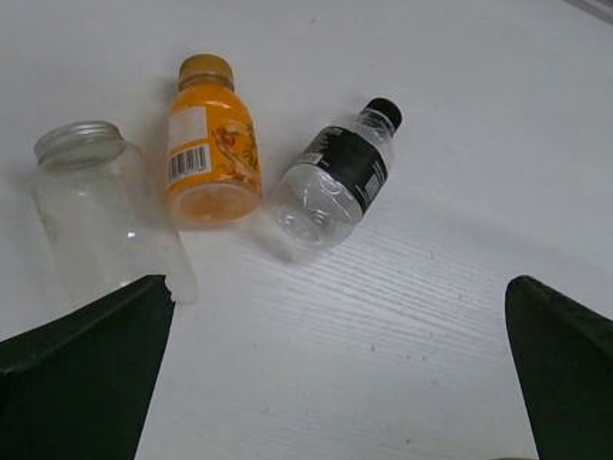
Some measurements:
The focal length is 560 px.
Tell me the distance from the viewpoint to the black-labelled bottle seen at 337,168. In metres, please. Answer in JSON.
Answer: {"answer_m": 0.388}
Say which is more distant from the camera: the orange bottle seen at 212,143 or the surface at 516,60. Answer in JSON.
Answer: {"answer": "surface at 516,60"}
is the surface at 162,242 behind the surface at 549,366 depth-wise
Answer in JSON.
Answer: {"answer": true}
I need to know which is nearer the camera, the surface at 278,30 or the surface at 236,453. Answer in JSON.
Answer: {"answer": "surface at 236,453"}
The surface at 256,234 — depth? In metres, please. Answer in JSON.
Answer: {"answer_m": 0.423}
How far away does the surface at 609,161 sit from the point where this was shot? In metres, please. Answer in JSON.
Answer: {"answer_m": 0.536}
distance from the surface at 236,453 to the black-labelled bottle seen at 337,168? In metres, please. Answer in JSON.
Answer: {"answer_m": 0.204}
